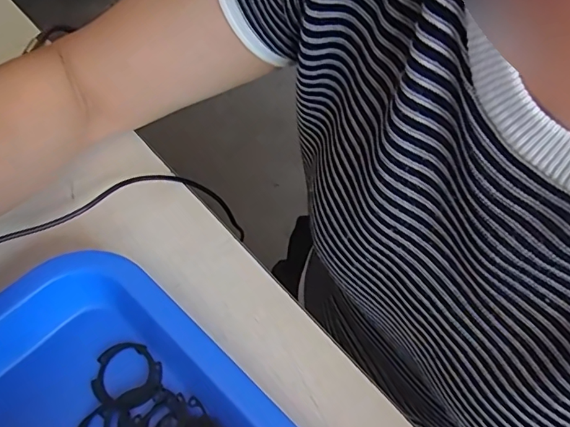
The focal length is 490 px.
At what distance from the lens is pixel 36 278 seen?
10.98 inches

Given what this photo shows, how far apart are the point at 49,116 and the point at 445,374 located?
271 mm

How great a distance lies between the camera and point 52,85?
300mm

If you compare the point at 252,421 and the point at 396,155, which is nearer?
the point at 396,155

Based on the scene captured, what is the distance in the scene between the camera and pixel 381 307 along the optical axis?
0.277 m

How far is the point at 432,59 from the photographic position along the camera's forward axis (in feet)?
0.625

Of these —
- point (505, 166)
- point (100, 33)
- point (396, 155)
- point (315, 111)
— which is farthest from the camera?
point (100, 33)

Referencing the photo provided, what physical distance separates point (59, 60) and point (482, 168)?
0.261m

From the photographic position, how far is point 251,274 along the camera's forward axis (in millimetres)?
323

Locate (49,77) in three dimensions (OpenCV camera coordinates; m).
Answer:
(-0.147, -0.085, 0.300)

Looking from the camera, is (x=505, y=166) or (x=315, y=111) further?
(x=315, y=111)

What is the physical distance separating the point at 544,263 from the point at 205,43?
21.6 centimetres

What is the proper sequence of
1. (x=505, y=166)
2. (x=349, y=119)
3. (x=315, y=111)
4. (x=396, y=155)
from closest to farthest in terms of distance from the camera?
(x=505, y=166) < (x=396, y=155) < (x=349, y=119) < (x=315, y=111)

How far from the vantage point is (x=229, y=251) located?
13.06 inches

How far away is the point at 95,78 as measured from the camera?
0.313 m

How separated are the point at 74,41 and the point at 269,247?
40.18 inches

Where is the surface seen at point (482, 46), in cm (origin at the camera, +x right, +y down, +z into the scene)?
(6.9, -5.9, 17.2)

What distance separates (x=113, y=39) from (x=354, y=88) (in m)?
0.164

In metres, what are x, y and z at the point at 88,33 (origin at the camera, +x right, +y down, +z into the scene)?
(-0.128, -0.117, 0.315)

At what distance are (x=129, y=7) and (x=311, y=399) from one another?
0.859ft

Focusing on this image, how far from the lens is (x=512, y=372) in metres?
0.211

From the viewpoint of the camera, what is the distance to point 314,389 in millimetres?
286

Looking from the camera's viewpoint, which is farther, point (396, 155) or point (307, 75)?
point (307, 75)
